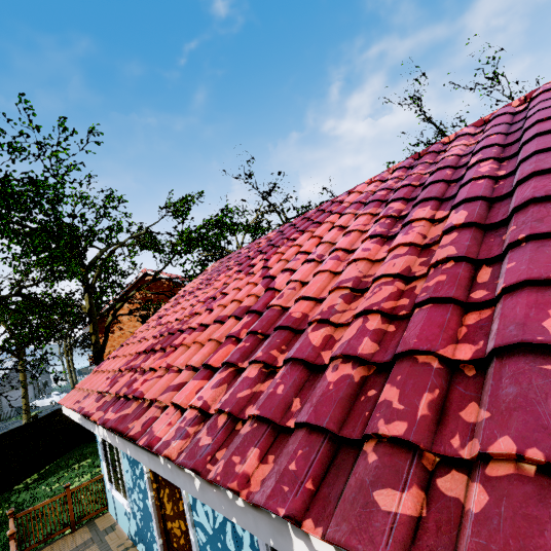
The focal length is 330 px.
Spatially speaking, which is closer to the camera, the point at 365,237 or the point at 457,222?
the point at 457,222

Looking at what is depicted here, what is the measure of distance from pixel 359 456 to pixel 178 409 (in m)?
2.43

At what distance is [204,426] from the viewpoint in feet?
10.1

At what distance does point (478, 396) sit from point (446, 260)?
1241 millimetres

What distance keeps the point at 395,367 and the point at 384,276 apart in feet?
3.74

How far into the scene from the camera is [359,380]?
2.23 metres

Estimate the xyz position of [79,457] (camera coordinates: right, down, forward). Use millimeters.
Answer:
(-9941, 9214, 16741)

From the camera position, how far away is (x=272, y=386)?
269cm

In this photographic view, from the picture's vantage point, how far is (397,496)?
56.8 inches

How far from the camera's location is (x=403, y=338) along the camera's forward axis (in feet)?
7.18

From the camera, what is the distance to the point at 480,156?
12.6ft

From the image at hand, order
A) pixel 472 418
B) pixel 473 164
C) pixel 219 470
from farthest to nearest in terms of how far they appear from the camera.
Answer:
pixel 473 164 → pixel 219 470 → pixel 472 418

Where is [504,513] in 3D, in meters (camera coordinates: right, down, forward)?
(0.77, 0.80, 1.16)

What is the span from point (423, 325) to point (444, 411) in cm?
59

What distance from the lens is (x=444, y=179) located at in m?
4.12

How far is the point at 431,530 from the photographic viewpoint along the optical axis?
1.33 metres

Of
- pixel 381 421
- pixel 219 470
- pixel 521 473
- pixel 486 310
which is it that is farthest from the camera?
pixel 219 470

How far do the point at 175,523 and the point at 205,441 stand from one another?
3.52 metres

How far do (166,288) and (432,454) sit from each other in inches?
975

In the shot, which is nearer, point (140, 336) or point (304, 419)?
point (304, 419)

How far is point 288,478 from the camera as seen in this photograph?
1.85m

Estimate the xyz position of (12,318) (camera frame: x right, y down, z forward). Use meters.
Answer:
(-12.47, 2.01, 15.32)

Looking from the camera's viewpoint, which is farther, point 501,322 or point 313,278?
point 313,278
